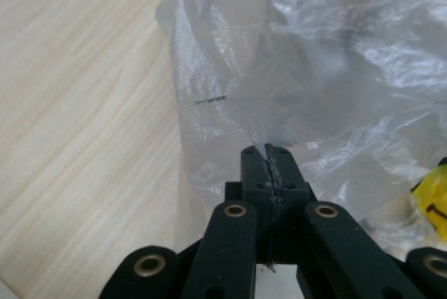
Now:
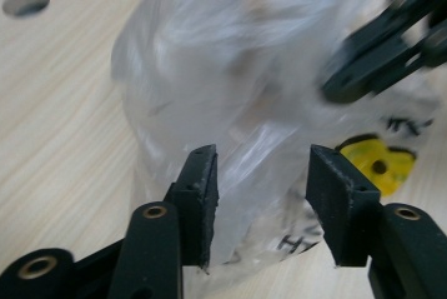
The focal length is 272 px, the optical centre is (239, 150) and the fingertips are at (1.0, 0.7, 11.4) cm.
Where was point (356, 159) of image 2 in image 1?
[440, 186]
